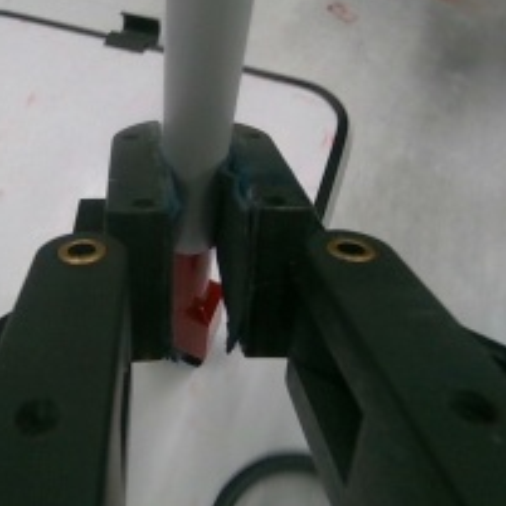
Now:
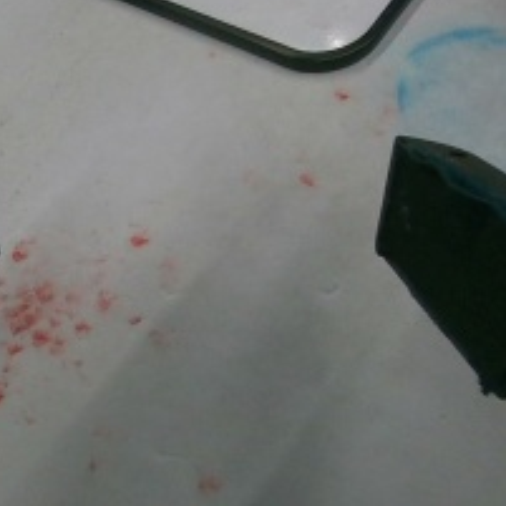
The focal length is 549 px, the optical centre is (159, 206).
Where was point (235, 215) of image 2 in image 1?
out of view
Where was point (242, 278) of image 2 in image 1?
out of view
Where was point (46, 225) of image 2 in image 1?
out of view
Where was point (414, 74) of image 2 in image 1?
out of view
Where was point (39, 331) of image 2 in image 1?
out of view
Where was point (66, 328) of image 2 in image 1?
out of view
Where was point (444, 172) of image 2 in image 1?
on the gripper
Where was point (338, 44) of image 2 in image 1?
out of view
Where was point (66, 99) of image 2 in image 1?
out of view
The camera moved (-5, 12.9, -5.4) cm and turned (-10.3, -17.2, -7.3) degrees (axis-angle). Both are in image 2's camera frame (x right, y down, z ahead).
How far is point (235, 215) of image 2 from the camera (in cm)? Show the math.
Same point in image 1: out of view, so can't triangulate
Depth ~ 14.0 cm
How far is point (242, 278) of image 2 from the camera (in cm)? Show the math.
Same point in image 1: out of view, so can't triangulate
Depth ~ 13.2 cm
